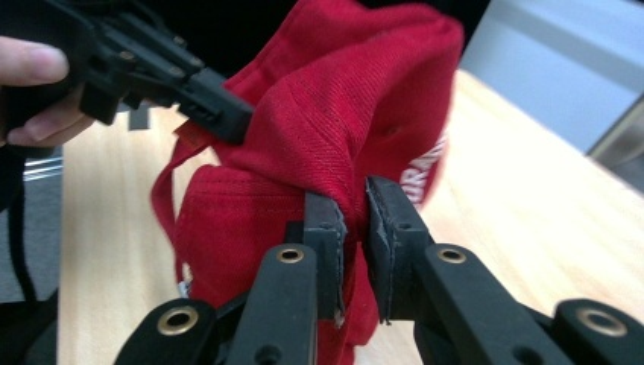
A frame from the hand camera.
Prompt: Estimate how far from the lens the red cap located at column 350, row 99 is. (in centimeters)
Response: 9 cm

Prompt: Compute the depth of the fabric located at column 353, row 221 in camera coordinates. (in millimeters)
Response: 94 mm

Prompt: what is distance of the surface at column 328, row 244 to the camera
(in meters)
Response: 0.08 m

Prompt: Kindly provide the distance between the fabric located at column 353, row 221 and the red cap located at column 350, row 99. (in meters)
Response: 0.03 m

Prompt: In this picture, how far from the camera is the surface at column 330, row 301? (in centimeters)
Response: 8 cm

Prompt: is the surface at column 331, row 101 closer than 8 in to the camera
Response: yes

